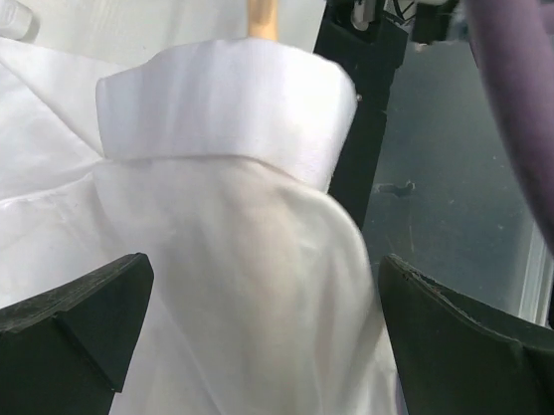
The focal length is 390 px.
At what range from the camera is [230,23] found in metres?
0.457

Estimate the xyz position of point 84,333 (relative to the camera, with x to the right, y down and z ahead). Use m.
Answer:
(-0.051, 0.033, 0.101)

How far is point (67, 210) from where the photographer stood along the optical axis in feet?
1.229

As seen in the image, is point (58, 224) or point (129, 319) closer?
point (129, 319)

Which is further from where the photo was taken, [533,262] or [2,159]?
[533,262]

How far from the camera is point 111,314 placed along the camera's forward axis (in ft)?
0.392

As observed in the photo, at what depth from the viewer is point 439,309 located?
3.79 inches

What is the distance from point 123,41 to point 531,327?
434 mm

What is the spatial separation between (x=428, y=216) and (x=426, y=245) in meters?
0.043

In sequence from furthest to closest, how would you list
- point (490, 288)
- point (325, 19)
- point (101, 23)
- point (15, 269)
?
point (490, 288) > point (325, 19) > point (101, 23) > point (15, 269)

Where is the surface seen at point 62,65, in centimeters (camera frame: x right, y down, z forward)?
(-20.9, -13.8, 37.8)

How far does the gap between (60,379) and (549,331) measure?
0.110 metres

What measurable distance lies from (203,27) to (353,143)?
23.5cm

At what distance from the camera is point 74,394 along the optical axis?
96mm

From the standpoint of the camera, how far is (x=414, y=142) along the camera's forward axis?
1.886ft

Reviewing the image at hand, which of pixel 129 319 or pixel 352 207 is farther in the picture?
pixel 352 207

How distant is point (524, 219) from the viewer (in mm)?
680

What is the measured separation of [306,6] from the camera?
50.6 centimetres

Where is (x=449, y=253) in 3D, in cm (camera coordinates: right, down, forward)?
(26.6, 7.1, 59.8)

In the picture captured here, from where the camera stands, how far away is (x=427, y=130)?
587 millimetres

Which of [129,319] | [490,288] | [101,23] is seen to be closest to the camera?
[129,319]

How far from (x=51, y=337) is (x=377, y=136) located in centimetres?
51.2

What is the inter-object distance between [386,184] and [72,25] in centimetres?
41.8
